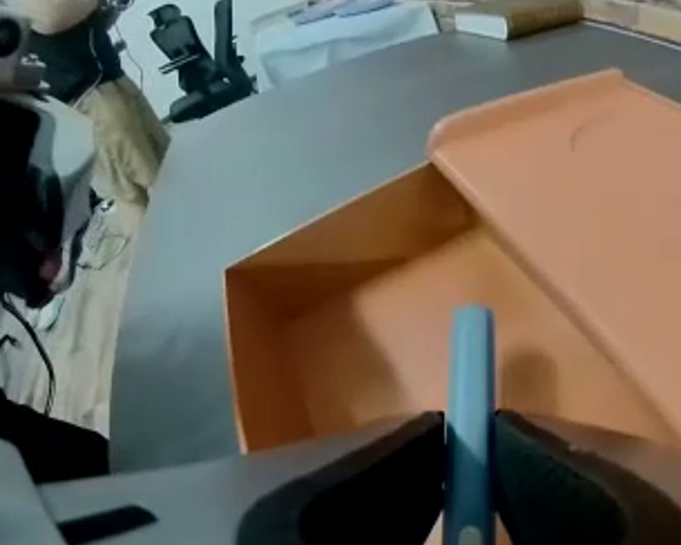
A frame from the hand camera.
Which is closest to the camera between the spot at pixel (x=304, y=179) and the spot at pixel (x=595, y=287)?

the spot at pixel (x=595, y=287)

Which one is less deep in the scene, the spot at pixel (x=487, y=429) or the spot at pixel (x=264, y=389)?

the spot at pixel (x=487, y=429)

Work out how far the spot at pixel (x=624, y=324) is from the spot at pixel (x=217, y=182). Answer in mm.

402 millimeters

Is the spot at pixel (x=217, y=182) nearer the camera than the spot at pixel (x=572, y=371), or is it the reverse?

the spot at pixel (x=572, y=371)

